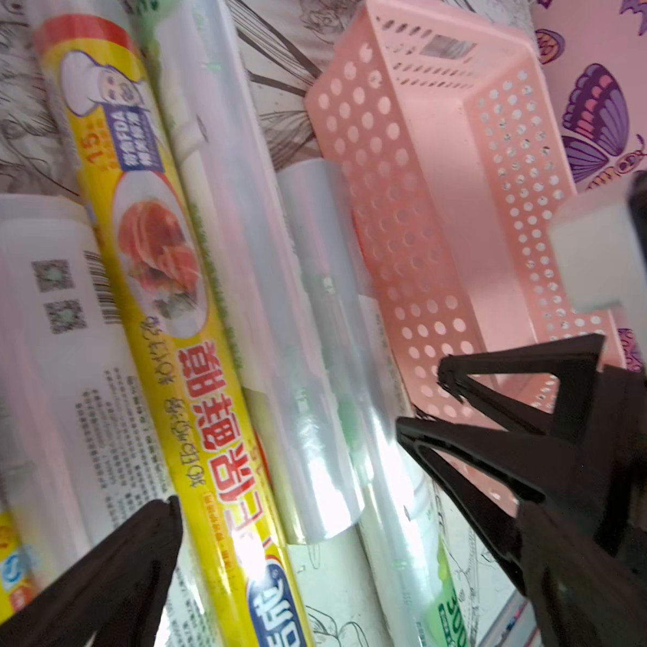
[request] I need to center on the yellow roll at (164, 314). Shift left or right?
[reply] left
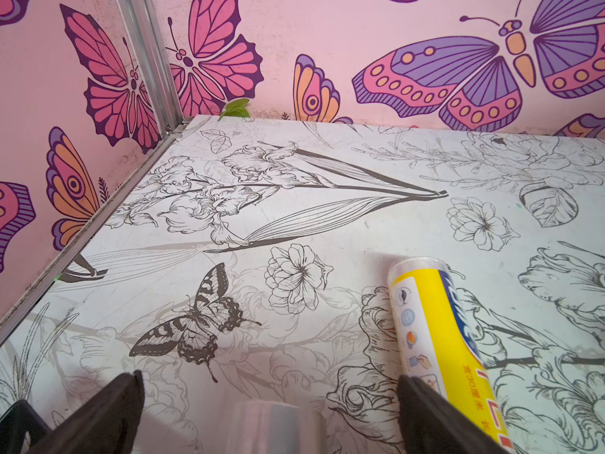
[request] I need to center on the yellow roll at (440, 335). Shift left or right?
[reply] right
